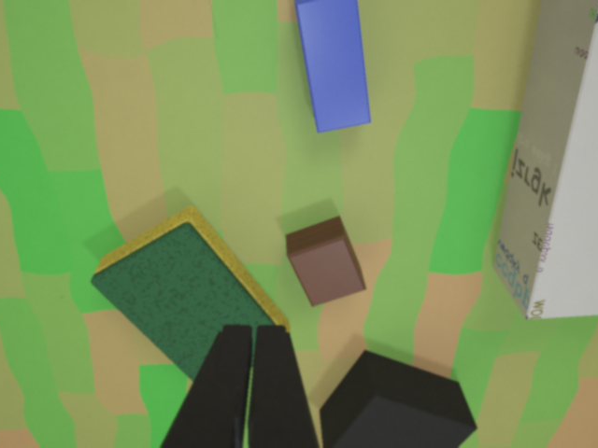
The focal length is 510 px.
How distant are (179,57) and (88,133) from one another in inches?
2.52

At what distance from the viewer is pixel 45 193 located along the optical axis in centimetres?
27.7

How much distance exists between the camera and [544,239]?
25.2 cm

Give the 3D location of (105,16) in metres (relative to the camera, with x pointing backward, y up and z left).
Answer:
(-0.232, 0.096, 0.090)

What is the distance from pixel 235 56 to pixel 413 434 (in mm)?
260

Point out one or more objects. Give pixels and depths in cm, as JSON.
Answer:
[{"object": "box", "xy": [594, 163], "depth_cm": 23.1}, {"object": "block", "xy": [334, 63], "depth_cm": 22.9}, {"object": "sponge", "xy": [183, 288], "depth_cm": 28.6}]

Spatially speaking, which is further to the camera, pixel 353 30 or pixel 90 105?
pixel 90 105

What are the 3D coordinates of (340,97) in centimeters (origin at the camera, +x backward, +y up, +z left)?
(-23.8, 5.9, -1.9)

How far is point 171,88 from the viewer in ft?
0.824

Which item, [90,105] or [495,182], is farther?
[495,182]

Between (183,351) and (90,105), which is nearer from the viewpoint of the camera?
(90,105)

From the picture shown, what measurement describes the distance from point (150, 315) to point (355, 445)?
16.2 centimetres

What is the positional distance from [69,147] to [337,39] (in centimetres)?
15.0

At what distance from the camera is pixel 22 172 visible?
0.886 feet

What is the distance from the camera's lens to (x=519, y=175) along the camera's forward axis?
10.80 inches

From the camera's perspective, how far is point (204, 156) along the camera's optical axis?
27.1 centimetres

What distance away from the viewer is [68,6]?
229 mm

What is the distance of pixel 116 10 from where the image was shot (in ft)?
0.759
